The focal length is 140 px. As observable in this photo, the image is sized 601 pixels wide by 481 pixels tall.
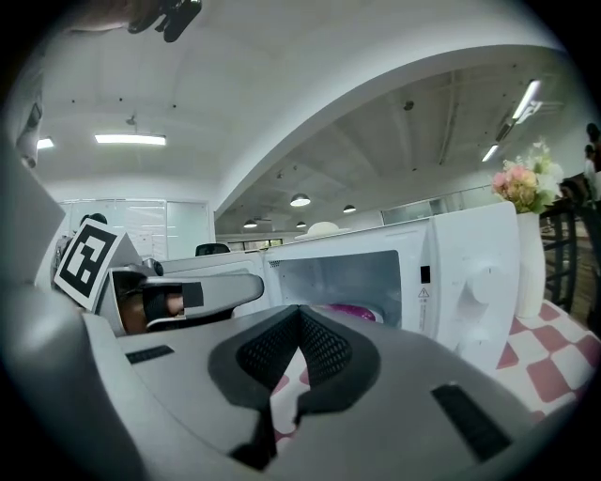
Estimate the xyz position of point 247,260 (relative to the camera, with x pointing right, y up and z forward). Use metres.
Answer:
(-0.125, -0.051, 0.310)

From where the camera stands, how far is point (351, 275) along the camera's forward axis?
47.1 centimetres

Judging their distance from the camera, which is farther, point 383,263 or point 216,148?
point 216,148

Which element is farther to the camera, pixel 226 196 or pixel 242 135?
pixel 226 196

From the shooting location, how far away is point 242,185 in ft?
6.99

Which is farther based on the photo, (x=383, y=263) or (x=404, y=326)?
(x=383, y=263)

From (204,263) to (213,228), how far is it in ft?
10.73

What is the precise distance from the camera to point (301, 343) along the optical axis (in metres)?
0.10

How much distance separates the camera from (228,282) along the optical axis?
0.11m

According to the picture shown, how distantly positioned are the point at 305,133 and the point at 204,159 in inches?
103.47

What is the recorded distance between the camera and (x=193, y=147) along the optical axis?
6.966 feet

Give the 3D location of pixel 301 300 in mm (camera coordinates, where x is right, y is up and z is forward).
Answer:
(-1, -198, 434)

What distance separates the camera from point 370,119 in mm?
2059

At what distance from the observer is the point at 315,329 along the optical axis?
83mm

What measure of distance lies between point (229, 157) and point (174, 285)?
9.897 feet

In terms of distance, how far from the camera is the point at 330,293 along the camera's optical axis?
507mm

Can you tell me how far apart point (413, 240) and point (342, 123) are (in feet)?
10.17
